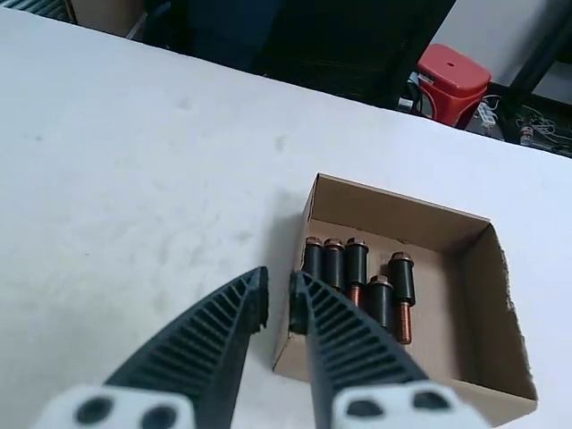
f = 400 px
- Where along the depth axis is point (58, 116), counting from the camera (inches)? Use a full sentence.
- The depth of point (58, 116) is 15.2 inches.
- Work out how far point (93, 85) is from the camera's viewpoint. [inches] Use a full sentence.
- From the viewpoint of this photo, point (93, 85) is 16.9 inches away.
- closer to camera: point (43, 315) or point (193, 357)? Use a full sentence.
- The nearer to the camera, of point (43, 315) and point (193, 357), is point (193, 357).
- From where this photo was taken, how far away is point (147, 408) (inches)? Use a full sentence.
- Point (147, 408) sits 2.8 inches from the camera.
